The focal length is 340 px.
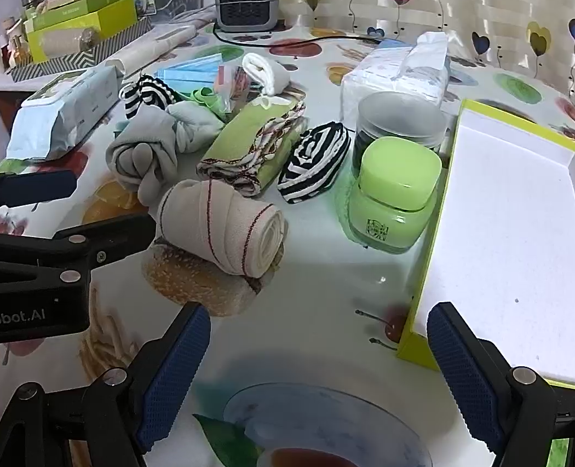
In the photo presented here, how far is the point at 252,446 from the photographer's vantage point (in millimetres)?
143

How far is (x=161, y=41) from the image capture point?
0.47 m

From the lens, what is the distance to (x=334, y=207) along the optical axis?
0.25m

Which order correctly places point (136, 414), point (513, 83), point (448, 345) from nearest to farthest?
point (136, 414) → point (448, 345) → point (513, 83)

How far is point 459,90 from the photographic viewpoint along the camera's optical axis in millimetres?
385

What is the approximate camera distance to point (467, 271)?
201 mm

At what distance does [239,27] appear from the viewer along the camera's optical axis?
53.8 centimetres

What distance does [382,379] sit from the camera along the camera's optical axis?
16.4cm

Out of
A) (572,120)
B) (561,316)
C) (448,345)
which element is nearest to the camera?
(448,345)

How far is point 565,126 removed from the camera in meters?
0.33

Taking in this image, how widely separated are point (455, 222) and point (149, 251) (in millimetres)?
225

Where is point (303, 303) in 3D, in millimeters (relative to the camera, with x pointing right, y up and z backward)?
(9, -42, -197)

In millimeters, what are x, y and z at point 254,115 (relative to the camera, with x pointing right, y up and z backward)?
(-29, 100, -274)

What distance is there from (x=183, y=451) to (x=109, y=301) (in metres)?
0.11

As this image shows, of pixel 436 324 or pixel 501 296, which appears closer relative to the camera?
pixel 436 324

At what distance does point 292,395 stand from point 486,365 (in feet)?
0.37

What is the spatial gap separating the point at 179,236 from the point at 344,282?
4.13 inches

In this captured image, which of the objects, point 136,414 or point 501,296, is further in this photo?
point 501,296

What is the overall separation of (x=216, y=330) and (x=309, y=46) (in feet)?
1.52

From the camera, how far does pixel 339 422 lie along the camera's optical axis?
150 millimetres

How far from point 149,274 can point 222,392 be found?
9.5 centimetres

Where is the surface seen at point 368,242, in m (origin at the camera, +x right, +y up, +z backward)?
(0.053, -0.006, -0.219)

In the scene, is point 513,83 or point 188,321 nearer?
point 188,321
